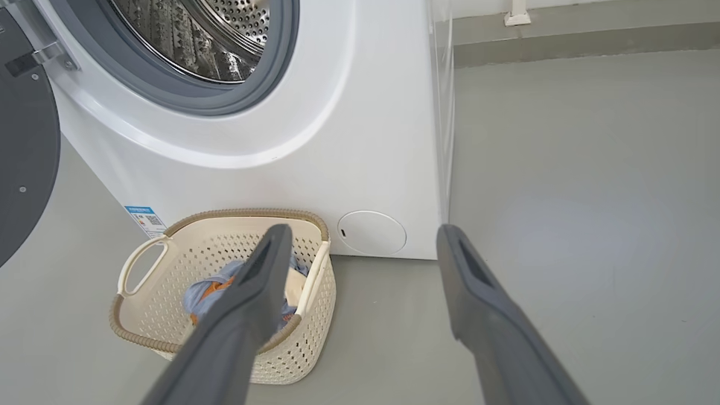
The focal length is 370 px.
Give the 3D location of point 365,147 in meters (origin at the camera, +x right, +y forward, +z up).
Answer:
(0.006, 0.439, 0.065)

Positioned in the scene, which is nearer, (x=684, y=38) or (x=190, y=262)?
(x=190, y=262)

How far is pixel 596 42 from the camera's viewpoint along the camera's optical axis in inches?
37.16

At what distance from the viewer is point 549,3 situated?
106.8 centimetres

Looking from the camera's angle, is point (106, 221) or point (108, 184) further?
point (106, 221)

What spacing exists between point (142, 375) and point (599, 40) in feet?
4.03

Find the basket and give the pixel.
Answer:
[135, 325]

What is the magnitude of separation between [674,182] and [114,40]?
2.865ft

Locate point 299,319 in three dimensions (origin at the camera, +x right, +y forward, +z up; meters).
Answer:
(-0.063, 0.397, -0.122)

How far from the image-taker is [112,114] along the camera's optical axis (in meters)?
0.51

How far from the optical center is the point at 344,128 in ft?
1.40

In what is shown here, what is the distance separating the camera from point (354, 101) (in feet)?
1.30

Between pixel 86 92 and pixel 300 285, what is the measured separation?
1.312 feet

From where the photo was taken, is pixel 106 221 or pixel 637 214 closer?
pixel 637 214

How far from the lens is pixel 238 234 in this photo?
0.59 m

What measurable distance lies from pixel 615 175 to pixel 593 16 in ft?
1.99

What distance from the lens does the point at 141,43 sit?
1.594 feet

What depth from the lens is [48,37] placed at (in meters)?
0.43
